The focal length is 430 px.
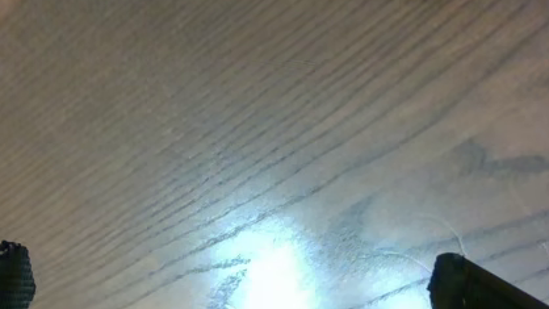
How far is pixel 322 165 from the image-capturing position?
222 mm

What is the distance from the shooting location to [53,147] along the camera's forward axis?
220mm

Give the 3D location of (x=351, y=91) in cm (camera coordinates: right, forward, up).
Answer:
(3.7, 21.2, 3.1)

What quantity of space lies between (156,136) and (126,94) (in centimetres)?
2.7

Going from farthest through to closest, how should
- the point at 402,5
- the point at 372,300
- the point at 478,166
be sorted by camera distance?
the point at 372,300
the point at 478,166
the point at 402,5

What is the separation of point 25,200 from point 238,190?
0.397 ft

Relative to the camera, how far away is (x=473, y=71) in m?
0.21

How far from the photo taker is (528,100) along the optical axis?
0.701ft

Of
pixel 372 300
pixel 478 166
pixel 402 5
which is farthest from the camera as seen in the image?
pixel 372 300

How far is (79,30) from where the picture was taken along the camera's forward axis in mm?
203

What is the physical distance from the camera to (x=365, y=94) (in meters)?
0.21

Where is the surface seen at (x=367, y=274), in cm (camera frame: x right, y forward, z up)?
(4.9, 23.9, -6.3)

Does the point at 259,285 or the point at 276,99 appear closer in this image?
the point at 276,99

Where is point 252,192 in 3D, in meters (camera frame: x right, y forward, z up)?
(-0.012, 0.227, -0.020)

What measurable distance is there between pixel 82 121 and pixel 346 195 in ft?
0.47

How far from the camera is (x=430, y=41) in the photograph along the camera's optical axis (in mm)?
206

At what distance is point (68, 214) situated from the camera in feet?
0.76

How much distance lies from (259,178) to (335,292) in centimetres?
7.7

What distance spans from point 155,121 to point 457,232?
0.17 m

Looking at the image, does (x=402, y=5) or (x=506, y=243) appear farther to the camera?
(x=506, y=243)

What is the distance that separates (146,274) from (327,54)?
15.5 centimetres

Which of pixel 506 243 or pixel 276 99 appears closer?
pixel 276 99

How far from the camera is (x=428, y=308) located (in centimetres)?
24.4
